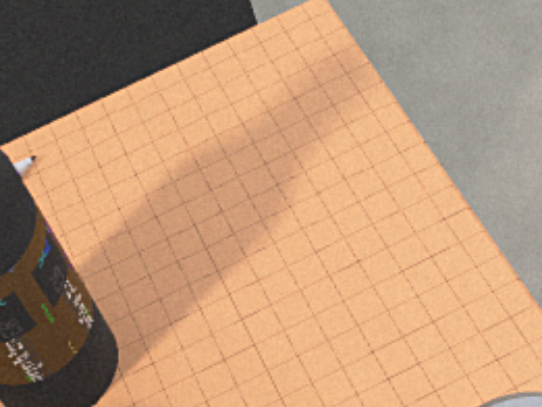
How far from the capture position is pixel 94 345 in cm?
60.4

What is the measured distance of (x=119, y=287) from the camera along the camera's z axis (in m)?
0.66

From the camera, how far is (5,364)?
57.4 cm

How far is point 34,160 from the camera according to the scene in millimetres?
713

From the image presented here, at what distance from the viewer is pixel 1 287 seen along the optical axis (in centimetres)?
53.3

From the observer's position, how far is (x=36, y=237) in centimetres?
54.1

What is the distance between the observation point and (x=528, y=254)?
1.70 metres
